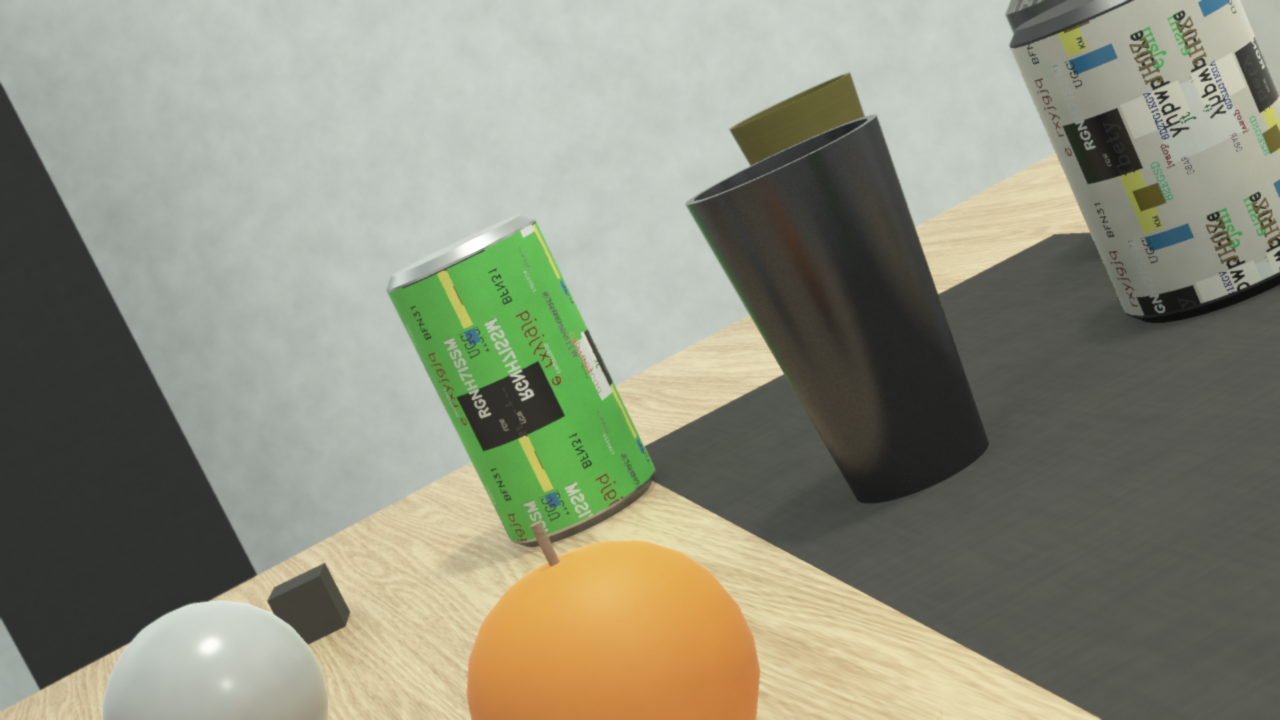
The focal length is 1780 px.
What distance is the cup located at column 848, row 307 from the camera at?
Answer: about 53.2cm
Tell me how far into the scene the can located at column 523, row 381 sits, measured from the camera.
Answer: about 69.1cm
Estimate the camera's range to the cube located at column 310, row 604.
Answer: about 73.5cm
